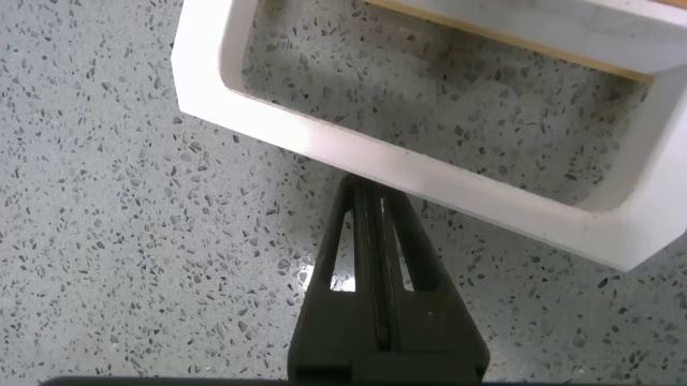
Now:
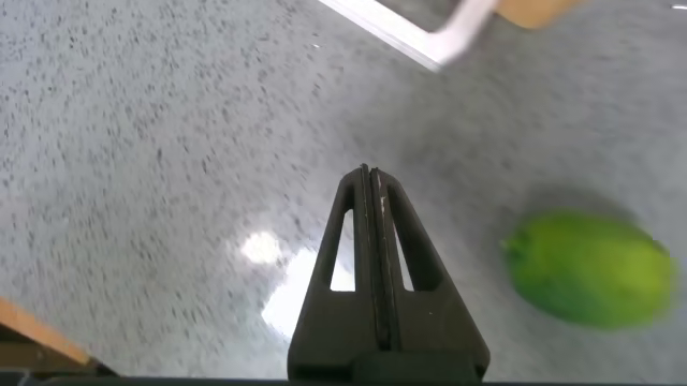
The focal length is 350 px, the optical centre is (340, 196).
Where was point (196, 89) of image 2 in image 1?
[196, 300]
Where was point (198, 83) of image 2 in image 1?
[195, 291]
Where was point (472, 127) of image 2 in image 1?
[658, 292]
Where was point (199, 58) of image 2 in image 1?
[187, 256]
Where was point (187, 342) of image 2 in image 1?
out of view
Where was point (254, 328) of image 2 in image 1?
out of view
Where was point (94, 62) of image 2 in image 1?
[56, 283]
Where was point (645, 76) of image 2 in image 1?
out of view
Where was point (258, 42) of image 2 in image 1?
[265, 218]
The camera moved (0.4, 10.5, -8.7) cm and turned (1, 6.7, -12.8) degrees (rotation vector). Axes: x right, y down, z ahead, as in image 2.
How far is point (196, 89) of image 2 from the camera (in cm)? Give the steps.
In image 1: (196, 300)
Lens distortion: small
Corrected for the turn = (196, 300) rotated by (-1, -6.7, 12.8) degrees = (123, 272)
Parallax in y = 272 - 89 = 183 px
Pixels from centre = 272 - 196 = 76 px
Depth = (focal length × move down - pixels from centre × move ahead) / parallax = (350 × 10.5 - 76 × (-8.7)) / 183 = (3675 - (-661.2)) / 183 = 4336.2 / 183 = 23.7 cm
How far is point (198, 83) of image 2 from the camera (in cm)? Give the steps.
In image 1: (195, 291)
Lens distortion: small
Corrected for the turn = (195, 291) rotated by (-1, -6.7, 12.8) degrees = (124, 262)
Parallax in y = 262 - 83 = 179 px
Pixels from centre = 262 - 196 = 66 px
Depth = (focal length × move down - pixels from centre × move ahead) / parallax = (350 × 10.5 - 66 × (-8.7)) / 179 = (3675 - (-574.2)) / 179 = 4249.2 / 179 = 23.7 cm
